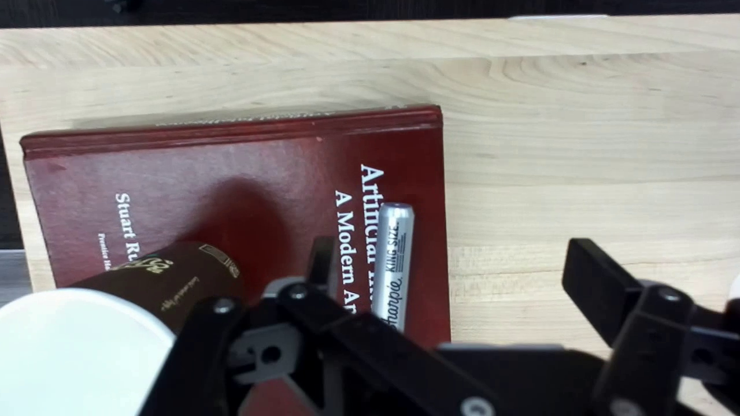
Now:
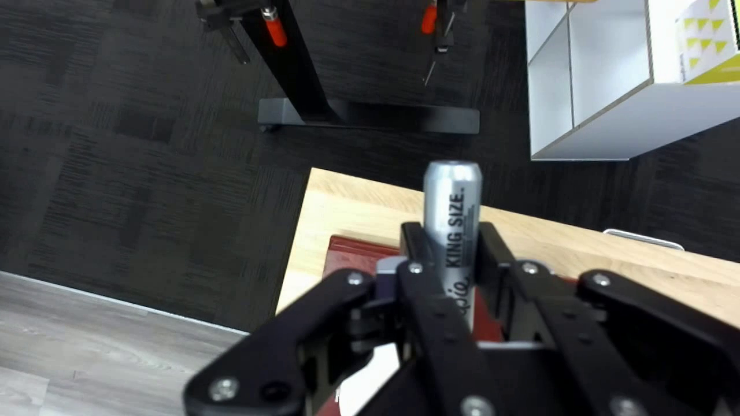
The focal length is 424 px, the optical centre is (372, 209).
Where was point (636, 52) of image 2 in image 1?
out of view
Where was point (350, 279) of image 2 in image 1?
on the gripper
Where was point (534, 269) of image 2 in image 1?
on the gripper
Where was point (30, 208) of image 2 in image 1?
out of view
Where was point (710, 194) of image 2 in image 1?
out of view
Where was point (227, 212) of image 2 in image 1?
hidden
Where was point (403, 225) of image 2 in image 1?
moved
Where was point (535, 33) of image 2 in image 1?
out of view
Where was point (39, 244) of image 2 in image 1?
out of view
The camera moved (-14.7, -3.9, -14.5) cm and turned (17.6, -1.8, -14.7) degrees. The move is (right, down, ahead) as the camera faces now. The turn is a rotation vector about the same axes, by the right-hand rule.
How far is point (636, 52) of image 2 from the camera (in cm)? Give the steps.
In image 1: out of view, so can't triangulate
Depth: about 81.7 cm
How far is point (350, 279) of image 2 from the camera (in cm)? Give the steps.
In image 1: it moves with the camera, so can't triangulate
Depth: about 12.0 cm
